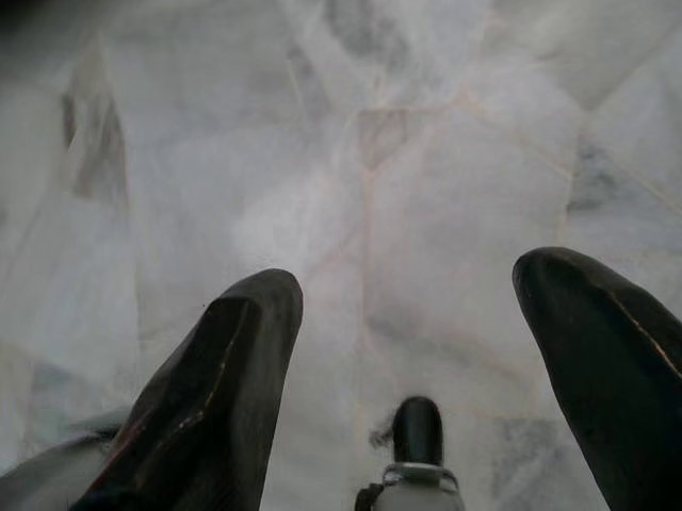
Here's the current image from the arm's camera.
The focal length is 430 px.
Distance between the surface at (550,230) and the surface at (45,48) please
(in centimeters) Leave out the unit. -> 97.1
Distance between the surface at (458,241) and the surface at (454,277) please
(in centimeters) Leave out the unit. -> 5.6
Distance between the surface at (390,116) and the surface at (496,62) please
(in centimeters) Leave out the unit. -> 18.7
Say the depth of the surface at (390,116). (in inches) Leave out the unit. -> 27.3
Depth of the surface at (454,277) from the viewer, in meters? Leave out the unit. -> 0.661
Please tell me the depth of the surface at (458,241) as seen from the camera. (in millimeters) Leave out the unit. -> 665
